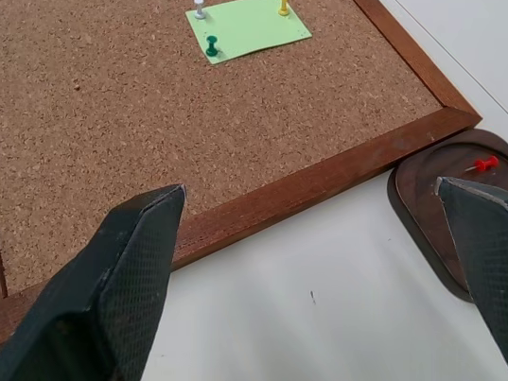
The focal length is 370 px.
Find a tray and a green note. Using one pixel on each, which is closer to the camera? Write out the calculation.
Tray: at (424, 211), depth ≈ 20.4 cm
Green note: at (249, 25), depth ≈ 26.0 cm
Comparison: 20.4 < 26.0
Answer: tray
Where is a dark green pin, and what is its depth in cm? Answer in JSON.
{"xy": [211, 46], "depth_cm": 23.9}
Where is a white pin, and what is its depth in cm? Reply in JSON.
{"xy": [199, 8], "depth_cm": 25.3}
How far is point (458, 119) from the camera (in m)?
0.24
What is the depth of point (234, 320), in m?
0.17
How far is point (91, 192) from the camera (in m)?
0.19
